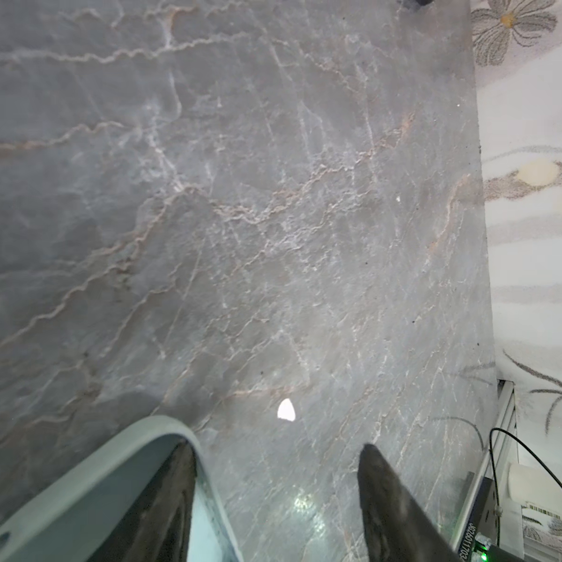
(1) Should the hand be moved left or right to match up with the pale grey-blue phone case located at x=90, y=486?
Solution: Left.
